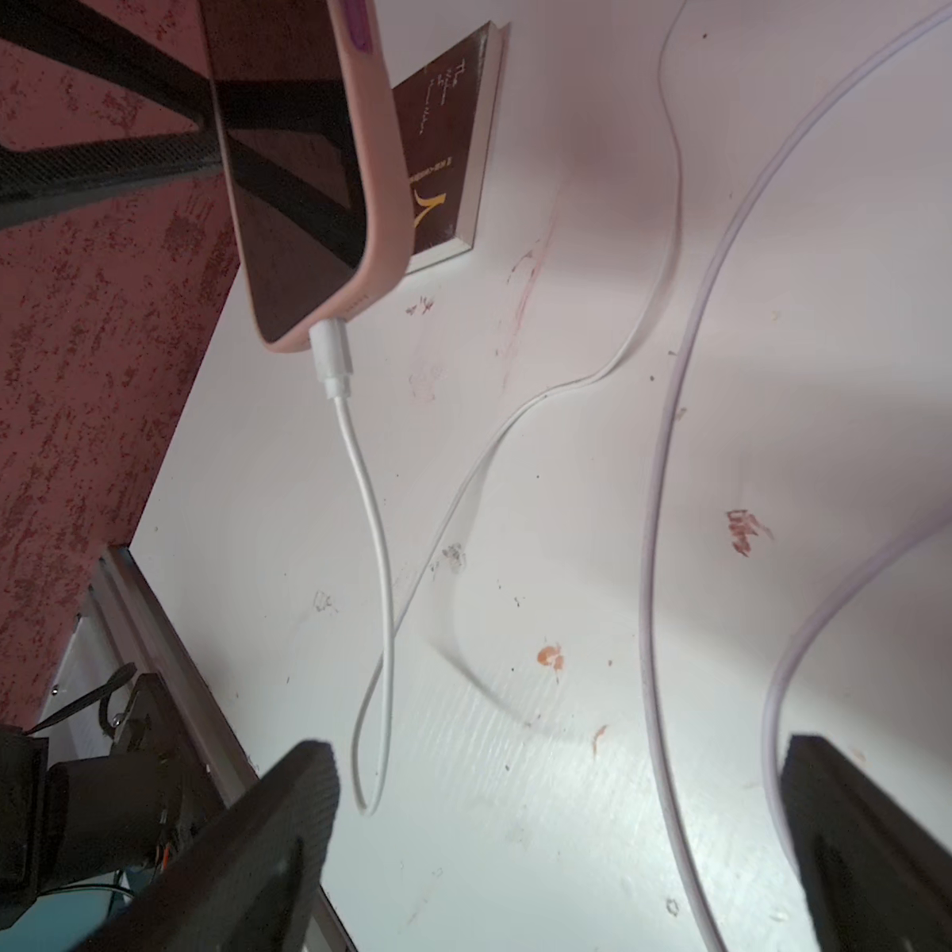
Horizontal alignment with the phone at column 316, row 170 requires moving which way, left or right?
The answer is left.
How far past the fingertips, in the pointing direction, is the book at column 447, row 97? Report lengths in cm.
34.9 cm in the pointing direction.
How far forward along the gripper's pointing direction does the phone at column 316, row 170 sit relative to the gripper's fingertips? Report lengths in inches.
3.1 in more.
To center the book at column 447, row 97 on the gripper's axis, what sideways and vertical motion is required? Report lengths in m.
You'd move 0.071 m left and 0.135 m up.
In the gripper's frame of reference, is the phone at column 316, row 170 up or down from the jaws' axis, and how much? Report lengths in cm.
Shift 9.0 cm up.
